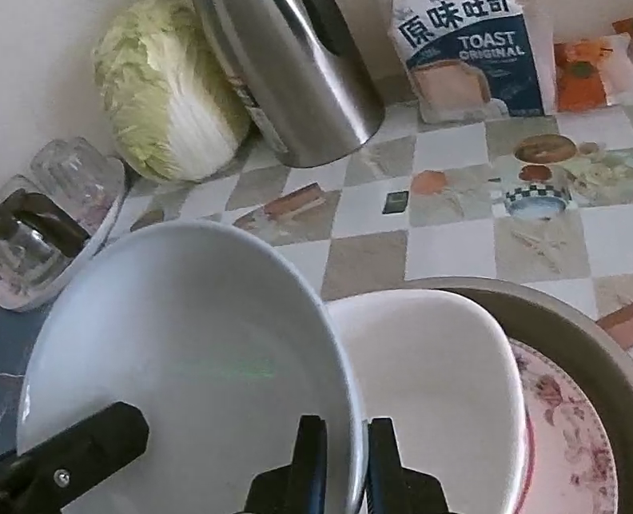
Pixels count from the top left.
Question: From where this photo was taken, how far away is the surface at column 315, row 161?
Answer: 48.9cm.

Question: Any idea how far the surface at column 315, row 161 is from the surface at column 0, row 116?
Answer: 57.4cm.

Question: What distance separates the surface at column 137, row 390 from the camera?
Answer: 15.2cm.

Question: Determine whether the surface at column 503, row 199 is positioned at a distance of less than 20cm from the camera.
Answer: No.

